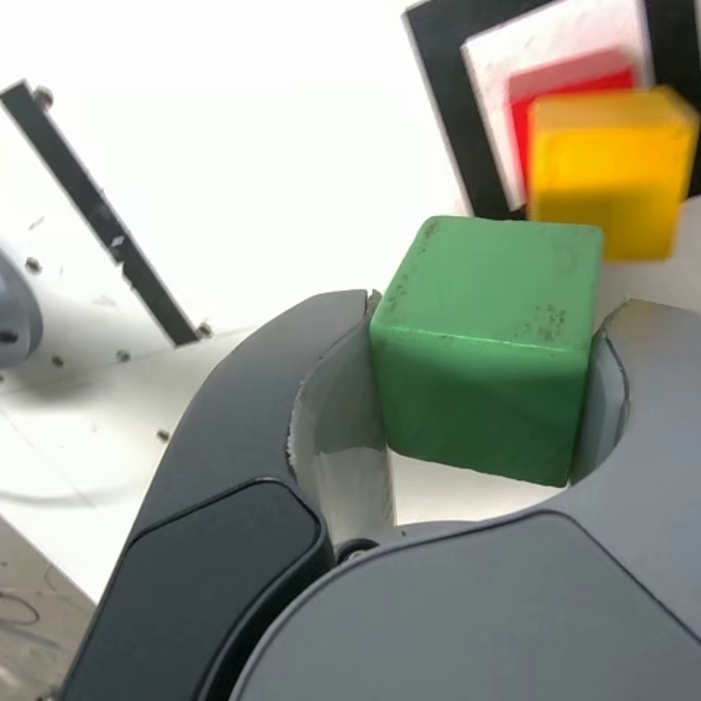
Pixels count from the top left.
For my lab report, what is the width of the yellow cube at 611,170 (centimetres)? Number only.
4.2

Work out how far the green cube at 491,343 is from the camera's viewpoint. Report lengths in centimetres. Number only.
9.8

Tell me the distance from the camera to the yellow cube at 611,170. Report lengths in centimetres. Number only.
15.3

Q: distance between the green cube at 491,343 and the yellow cube at 611,170 (centimetres)? Number only.
8.4

